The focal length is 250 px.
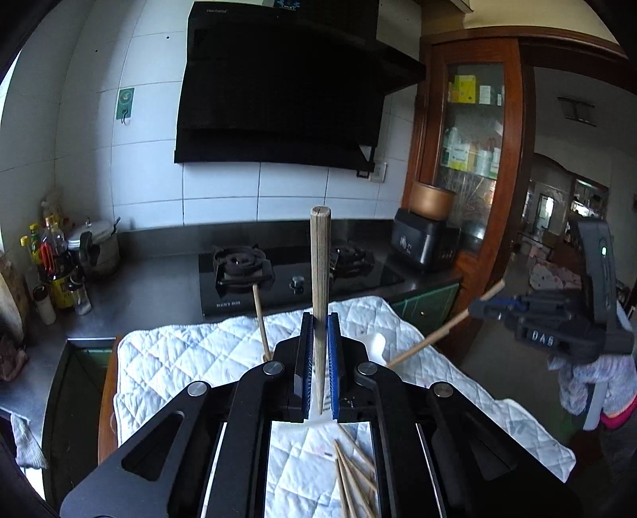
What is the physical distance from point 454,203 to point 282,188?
0.893 metres

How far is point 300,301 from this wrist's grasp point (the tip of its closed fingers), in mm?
626

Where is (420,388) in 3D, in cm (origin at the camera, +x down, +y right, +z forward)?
(4.7, 3.6, 7.4)

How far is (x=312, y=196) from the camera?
1139 millimetres

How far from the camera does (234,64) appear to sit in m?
0.649

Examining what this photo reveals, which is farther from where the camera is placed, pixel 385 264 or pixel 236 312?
pixel 385 264

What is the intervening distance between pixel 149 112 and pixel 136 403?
0.963 metres

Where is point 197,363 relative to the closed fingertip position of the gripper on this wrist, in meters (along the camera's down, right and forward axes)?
(0.184, -0.256, 0.295)

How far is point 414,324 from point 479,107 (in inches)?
44.87

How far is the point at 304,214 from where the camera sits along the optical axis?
116.2 cm

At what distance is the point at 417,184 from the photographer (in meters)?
1.016

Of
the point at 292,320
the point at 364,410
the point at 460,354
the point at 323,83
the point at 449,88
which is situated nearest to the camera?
the point at 364,410

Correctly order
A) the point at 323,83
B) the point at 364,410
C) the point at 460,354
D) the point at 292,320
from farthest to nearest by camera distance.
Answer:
1. the point at 460,354
2. the point at 323,83
3. the point at 292,320
4. the point at 364,410

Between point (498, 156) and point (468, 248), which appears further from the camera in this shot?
point (468, 248)

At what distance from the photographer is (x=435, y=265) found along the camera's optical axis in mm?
1028

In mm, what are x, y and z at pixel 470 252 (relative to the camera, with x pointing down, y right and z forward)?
(-25, 743, 1064)

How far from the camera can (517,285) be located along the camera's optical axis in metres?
2.870

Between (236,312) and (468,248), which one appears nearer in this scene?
(236,312)

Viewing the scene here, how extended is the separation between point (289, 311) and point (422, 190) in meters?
0.757

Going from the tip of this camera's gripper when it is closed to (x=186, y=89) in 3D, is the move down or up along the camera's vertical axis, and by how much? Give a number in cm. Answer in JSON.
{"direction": "up", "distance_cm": 63.3}

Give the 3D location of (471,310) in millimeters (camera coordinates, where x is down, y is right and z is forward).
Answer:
(54, 152, 212)

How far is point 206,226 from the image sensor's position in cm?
94.4

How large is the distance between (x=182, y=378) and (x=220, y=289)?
1.233 feet

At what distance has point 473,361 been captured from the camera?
1490 millimetres

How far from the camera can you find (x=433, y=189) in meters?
0.940

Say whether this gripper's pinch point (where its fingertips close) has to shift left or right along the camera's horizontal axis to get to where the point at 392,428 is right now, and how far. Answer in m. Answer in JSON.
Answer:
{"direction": "right", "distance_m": 0.020}

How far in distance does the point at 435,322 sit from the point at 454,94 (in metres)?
1.236
